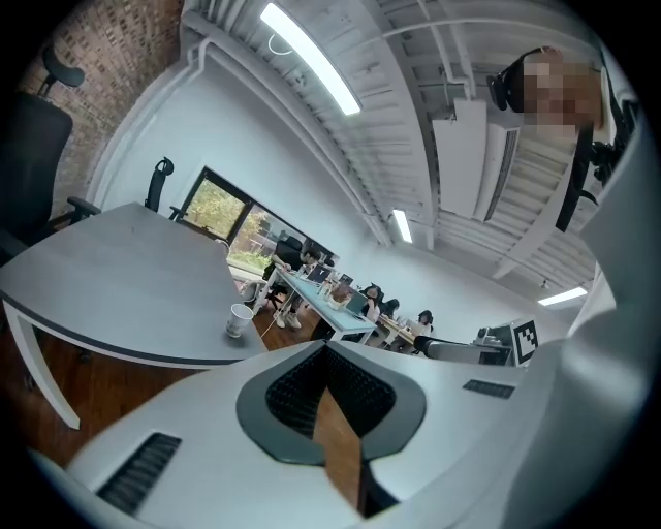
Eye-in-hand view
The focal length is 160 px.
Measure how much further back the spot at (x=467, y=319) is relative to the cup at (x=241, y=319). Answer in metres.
2.11
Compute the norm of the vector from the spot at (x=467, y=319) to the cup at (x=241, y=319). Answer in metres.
3.92
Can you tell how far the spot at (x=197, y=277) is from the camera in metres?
0.54
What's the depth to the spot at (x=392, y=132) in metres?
1.50
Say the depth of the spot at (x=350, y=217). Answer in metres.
3.59
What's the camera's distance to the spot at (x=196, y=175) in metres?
1.41
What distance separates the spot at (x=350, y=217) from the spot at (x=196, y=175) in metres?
3.06
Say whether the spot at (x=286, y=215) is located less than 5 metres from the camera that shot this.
yes
